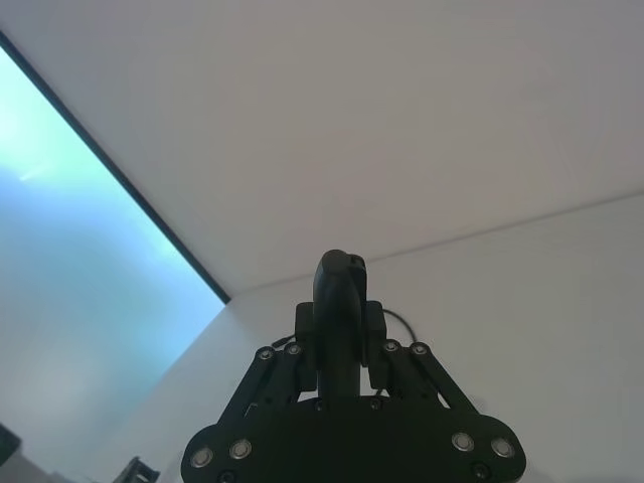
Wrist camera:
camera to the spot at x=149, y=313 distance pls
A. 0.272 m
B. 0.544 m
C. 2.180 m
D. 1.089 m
D. 1.089 m
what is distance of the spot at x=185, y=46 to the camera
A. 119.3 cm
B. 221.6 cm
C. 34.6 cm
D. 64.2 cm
D. 64.2 cm
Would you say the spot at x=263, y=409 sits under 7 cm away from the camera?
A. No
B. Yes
A. No
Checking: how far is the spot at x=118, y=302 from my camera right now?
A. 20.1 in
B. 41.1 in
B. 41.1 in
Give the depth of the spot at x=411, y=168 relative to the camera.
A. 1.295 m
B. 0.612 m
B. 0.612 m
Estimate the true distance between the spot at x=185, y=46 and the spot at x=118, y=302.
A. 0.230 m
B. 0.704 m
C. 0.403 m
B. 0.704 m
